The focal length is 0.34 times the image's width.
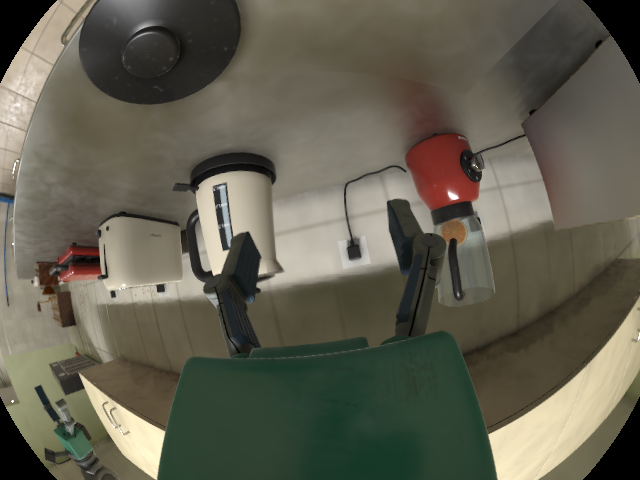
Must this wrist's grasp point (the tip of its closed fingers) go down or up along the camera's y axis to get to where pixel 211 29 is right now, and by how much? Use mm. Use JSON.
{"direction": "up", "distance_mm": 158}

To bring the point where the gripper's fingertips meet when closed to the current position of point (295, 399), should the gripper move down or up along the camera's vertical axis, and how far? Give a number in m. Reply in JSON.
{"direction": "down", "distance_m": 0.033}

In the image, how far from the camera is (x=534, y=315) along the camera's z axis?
0.459 meters

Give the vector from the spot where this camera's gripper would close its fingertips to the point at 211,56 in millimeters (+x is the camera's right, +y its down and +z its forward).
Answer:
(-91, -153, -10)

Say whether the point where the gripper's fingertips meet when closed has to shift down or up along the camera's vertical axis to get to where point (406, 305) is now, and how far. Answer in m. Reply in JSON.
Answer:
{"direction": "down", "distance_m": 0.023}

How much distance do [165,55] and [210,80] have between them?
0.196 feet

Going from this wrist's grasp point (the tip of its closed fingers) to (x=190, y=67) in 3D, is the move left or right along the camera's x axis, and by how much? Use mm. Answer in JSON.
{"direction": "left", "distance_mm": 112}

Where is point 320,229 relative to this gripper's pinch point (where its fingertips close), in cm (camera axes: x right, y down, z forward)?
(0.2, -2.8, 48.3)

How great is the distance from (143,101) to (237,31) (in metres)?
0.117

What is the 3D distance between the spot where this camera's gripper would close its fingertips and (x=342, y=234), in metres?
0.476

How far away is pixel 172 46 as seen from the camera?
8.3cm

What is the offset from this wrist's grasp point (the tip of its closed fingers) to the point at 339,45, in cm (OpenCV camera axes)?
(2.0, -19.8, 2.8)

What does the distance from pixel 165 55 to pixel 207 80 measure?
0.058 meters

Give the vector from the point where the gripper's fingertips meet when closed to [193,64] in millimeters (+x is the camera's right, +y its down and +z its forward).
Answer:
(-109, -149, -9)

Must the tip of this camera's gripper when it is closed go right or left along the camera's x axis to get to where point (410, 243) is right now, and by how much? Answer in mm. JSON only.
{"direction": "right", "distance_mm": 40}

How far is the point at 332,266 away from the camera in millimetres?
597

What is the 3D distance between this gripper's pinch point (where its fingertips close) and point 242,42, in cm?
19.5

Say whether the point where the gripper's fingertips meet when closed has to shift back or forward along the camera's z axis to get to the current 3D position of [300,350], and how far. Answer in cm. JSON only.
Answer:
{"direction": "back", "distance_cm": 7.8}

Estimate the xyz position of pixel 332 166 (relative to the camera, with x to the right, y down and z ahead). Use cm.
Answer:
(2.9, -16.9, 47.3)

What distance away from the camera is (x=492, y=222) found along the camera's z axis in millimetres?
520
